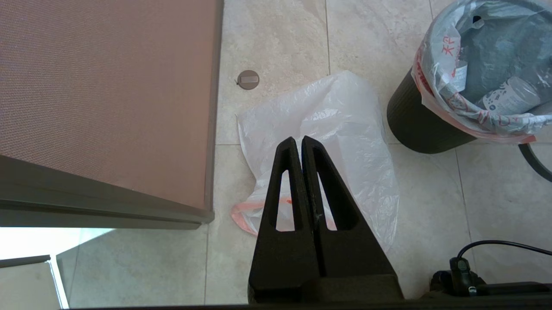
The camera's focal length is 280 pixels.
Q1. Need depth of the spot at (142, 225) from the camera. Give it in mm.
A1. About 382 millimeters

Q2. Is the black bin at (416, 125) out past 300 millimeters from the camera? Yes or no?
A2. Yes

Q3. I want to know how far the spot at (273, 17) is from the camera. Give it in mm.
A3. About 825 millimeters

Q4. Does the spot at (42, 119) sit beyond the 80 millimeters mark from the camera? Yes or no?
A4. Yes

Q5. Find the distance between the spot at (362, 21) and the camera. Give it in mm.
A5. About 833 millimeters

